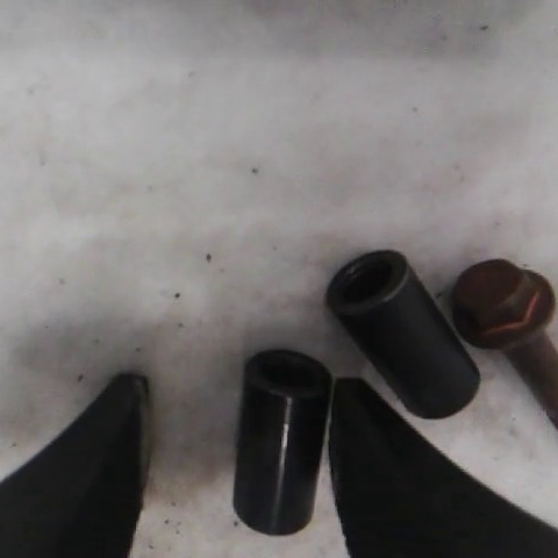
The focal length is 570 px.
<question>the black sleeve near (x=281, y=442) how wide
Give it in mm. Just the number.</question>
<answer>16</answer>
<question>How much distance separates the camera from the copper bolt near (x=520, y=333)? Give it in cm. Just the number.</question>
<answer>11.4</answer>
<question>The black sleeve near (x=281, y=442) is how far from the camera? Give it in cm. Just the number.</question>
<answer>10.5</answer>
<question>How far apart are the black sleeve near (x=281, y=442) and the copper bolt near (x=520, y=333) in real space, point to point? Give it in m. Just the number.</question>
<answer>0.052</answer>
